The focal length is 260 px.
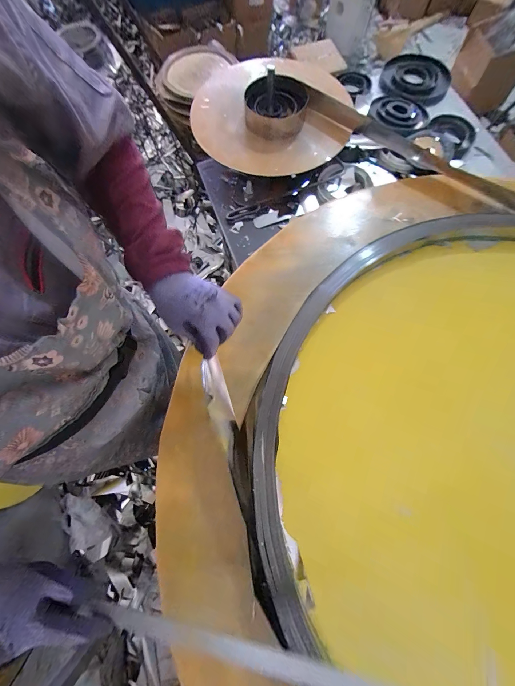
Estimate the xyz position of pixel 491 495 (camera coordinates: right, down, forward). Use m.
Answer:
(0.383, 0.250, 0.420)

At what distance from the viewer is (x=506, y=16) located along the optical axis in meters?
1.179

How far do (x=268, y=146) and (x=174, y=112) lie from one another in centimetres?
86.0

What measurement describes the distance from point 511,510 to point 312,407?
343 millimetres

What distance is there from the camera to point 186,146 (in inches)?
48.81

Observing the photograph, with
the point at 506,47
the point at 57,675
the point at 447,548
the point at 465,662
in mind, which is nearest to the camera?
the point at 465,662

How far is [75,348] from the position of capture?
0.198 meters

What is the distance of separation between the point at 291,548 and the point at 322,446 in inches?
7.89

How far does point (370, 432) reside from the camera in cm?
51.4

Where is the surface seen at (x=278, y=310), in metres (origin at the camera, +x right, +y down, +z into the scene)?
(0.040, -0.063, 0.491)

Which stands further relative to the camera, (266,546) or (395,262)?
(395,262)

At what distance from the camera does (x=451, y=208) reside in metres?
0.543

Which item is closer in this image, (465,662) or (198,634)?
(198,634)

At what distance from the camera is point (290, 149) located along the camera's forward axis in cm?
59.7

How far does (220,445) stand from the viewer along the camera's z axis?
0.419 m

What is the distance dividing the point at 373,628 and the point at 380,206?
0.728 m

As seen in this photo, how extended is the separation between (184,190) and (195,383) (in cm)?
157.8

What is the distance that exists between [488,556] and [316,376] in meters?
0.374

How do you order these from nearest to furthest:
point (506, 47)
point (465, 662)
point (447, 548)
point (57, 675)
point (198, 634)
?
point (198, 634) → point (465, 662) → point (447, 548) → point (57, 675) → point (506, 47)

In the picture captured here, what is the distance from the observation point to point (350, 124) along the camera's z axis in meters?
0.592

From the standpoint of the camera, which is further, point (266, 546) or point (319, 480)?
point (319, 480)

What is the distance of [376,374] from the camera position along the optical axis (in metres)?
0.506

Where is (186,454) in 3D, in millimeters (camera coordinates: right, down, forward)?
(-114, 179, 412)
